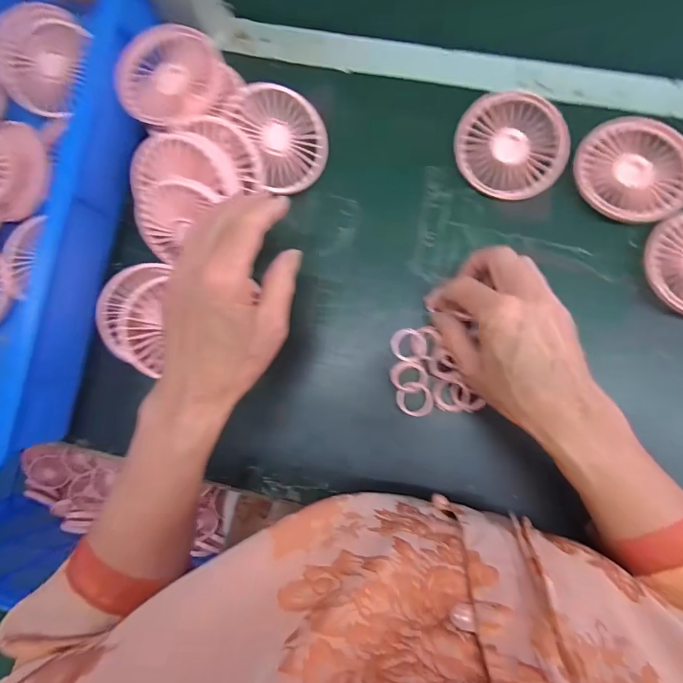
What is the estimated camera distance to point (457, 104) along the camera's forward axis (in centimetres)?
37.1

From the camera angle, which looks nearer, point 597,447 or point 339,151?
point 597,447

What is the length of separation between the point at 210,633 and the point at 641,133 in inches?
18.37

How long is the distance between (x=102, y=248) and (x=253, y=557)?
29.4 cm

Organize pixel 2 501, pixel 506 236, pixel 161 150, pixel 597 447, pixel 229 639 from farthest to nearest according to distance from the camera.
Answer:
pixel 2 501 > pixel 506 236 > pixel 161 150 > pixel 597 447 > pixel 229 639

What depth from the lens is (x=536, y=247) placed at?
13.95 inches

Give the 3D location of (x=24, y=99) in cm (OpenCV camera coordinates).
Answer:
(-29.4, -22.5, 37.8)

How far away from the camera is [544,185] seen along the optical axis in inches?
13.74

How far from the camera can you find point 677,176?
334 mm

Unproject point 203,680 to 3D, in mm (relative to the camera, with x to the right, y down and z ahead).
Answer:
(-57, 140, 169)

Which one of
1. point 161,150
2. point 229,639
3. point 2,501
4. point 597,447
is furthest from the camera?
point 2,501

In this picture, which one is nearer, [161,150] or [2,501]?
[161,150]

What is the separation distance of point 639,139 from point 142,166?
0.414 m

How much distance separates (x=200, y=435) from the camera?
0.248 m

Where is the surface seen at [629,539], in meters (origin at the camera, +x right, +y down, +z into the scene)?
(0.173, 0.119, 0.245)

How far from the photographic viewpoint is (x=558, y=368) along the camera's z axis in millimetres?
254

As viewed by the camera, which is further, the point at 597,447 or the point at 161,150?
the point at 161,150

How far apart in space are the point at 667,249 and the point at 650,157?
81 millimetres

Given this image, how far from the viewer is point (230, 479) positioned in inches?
13.82

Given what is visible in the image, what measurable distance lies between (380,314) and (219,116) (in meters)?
0.213

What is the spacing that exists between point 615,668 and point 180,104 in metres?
0.453

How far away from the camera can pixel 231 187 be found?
1.076 feet

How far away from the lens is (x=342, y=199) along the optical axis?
37.1cm
